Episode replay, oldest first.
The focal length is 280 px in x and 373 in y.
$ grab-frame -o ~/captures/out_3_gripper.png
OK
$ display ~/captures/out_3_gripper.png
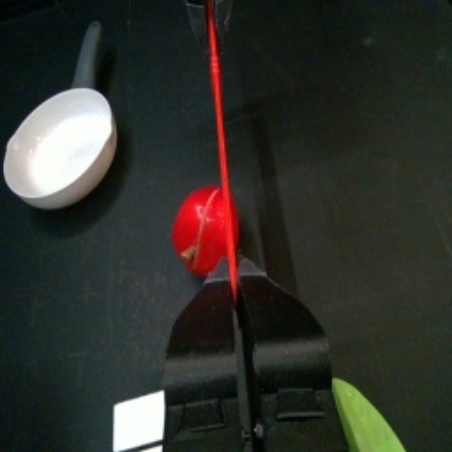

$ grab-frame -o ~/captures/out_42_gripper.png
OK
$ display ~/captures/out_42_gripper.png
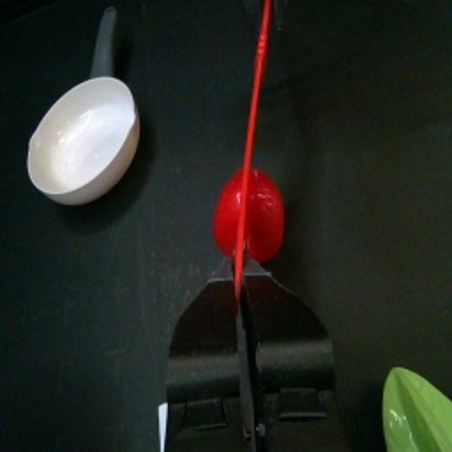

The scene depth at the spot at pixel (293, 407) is 0.073 m.
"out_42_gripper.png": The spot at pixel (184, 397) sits 0.074 m from the camera.
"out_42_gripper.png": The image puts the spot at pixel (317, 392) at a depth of 0.073 m.
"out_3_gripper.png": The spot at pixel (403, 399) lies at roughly 0.186 m from the camera.
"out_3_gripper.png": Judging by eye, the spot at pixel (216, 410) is 0.074 m from the camera.
